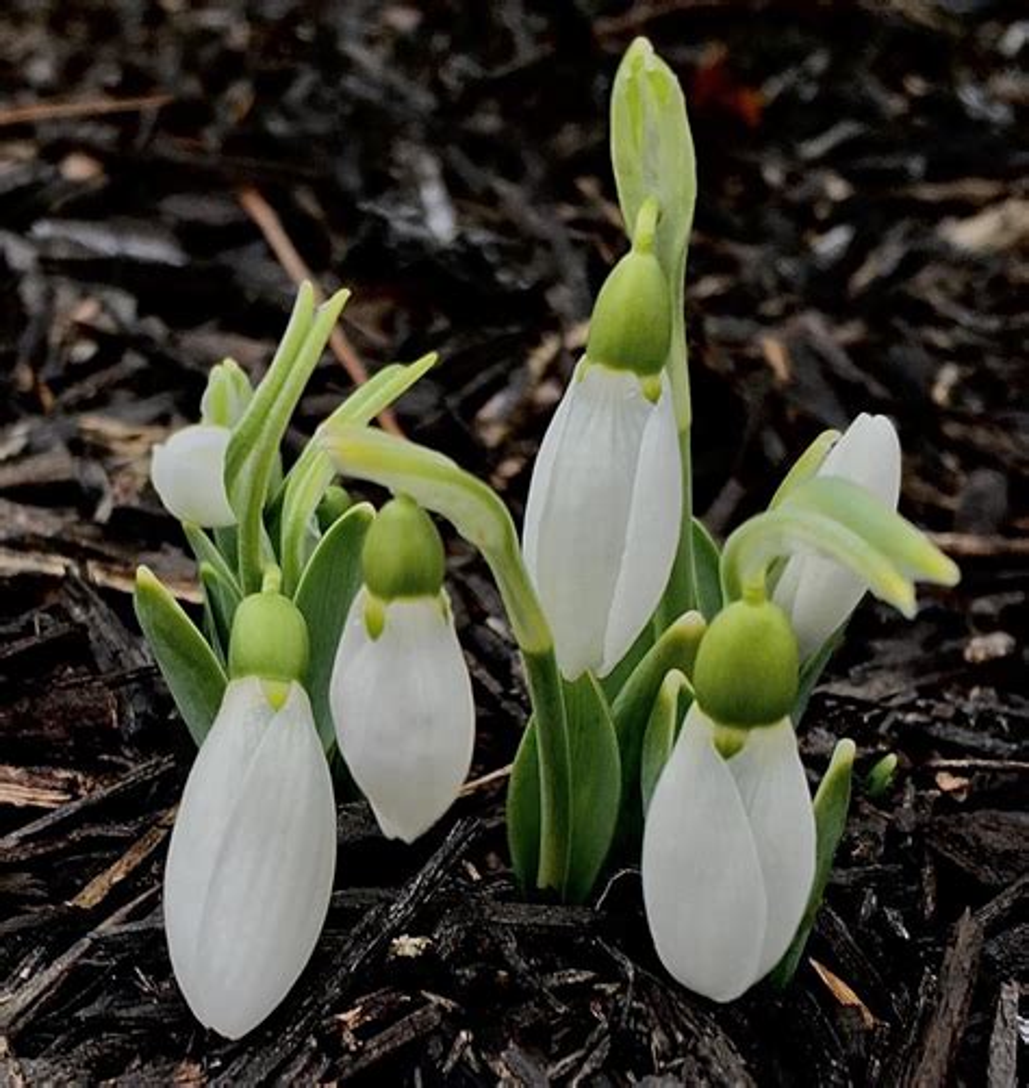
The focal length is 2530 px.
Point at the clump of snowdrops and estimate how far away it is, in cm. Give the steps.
Position in the image: (578, 613)
Endpoints: (179, 813), (891, 431)
Apparent size = sqrt((891 - 179)^2 + (813 - 431)^2) = 808 px
Real size: about 5.7 cm
Depth = focal length * real size / apparent size = 2530 * 5.7 / 808 = 17.8 cm
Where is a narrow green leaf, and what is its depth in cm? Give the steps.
Position in the image: (274, 424)
Endpoints: (244, 587), (309, 285)
Apparent size = sqrt((309 - 244)^2 + (587 - 285)^2) = 309 px
Real size: about 2.3 cm
Depth = focal length * real size / apparent size = 2530 * 2.3 / 309 = 18.8 cm
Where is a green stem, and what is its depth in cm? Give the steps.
Position in the image: (684, 426)
Endpoints: (667, 626), (684, 248)
Apparent size = sqrt((684 - 667)^2 + (626 - 248)^2) = 378 px
Real size: about 2.9 cm
Depth = focal length * real size / apparent size = 2530 * 2.9 / 378 = 19.4 cm
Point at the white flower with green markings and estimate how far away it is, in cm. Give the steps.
Position in the image: (252, 832)
Endpoints: (231, 1036), (278, 598)
Apparent size = sqrt((278 - 231)^2 + (1036 - 598)^2) = 441 px
Real size: about 3.0 cm
Depth = focal length * real size / apparent size = 2530 * 3.0 / 441 = 17.2 cm
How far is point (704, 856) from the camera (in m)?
0.172
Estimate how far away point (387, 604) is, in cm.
17.1
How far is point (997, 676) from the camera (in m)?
0.249
